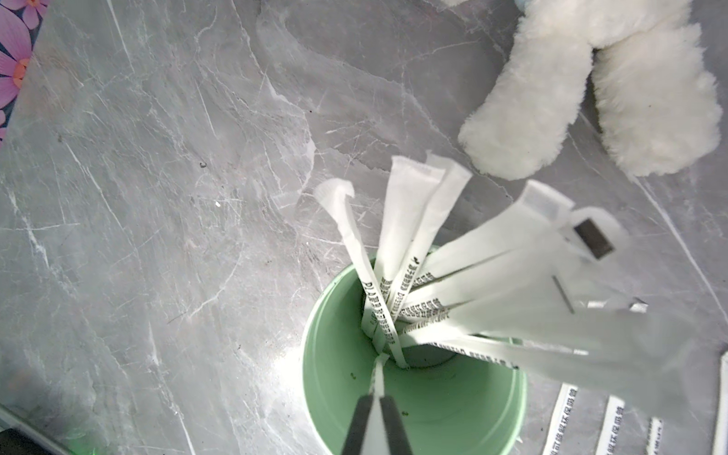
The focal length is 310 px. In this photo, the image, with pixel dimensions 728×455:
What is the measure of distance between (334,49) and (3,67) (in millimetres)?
462

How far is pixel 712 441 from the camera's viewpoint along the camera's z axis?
0.24 metres

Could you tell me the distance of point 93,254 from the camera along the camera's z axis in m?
0.35

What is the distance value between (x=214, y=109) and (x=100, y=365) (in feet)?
0.96

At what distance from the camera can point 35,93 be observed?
376mm

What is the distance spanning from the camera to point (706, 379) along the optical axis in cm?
24.2

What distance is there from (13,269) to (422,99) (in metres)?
0.50

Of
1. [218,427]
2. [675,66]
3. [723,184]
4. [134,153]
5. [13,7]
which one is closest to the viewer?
[675,66]

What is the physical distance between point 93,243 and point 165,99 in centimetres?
17.3

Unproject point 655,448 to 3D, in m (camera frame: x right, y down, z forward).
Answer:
(0.238, 0.169, 0.244)

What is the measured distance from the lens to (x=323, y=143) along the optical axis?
1.015 feet

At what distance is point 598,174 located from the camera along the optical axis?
0.26m

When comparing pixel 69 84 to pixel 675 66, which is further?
pixel 69 84

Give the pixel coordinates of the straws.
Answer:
(461, 298)

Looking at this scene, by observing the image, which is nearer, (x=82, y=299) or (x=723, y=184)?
(x=723, y=184)

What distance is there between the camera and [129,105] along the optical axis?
352 mm

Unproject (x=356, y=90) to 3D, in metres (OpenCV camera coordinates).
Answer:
(-0.007, -0.125, 0.306)

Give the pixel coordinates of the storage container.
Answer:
(461, 446)

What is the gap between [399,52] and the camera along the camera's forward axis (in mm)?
300
